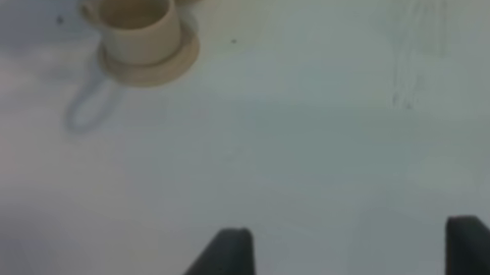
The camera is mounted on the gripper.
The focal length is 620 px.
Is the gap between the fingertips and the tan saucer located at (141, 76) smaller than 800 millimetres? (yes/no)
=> Yes
